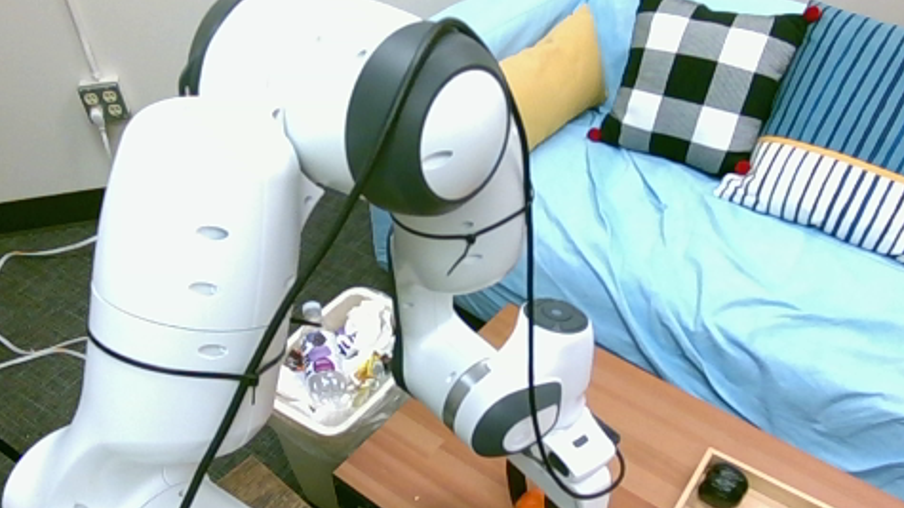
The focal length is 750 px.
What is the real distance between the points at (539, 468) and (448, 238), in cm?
42.6
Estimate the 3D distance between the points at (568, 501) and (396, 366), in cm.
26.3
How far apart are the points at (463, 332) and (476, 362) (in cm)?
5.4
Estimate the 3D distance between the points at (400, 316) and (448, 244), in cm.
19.1
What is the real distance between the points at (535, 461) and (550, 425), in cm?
15.3
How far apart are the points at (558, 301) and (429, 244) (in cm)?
24.7
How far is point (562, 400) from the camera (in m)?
0.751
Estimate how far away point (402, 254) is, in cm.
65.3
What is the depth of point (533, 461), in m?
0.906
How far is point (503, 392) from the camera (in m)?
0.727
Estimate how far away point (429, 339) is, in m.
0.766
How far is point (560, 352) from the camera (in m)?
0.754
